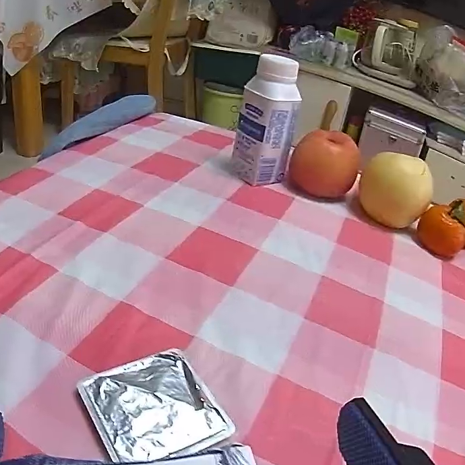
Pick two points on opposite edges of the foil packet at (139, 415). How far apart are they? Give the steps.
True size ≈ 6.2 cm
Endpoints: (96, 431), (209, 391)
Size in pixels = √((209 − 96)² + (431 − 391)²) = 120 px
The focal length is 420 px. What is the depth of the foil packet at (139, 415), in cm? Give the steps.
Depth = focal length × true size ÷ size in pixels = 420 × 6.2 ÷ 120 = 21.7 cm
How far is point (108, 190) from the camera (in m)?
0.387
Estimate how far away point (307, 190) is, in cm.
41.2
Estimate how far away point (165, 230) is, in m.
0.343
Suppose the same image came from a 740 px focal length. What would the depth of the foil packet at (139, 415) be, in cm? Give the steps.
Depth = focal length × true size ÷ size in pixels = 740 × 6.2 ÷ 120 = 38.2 cm
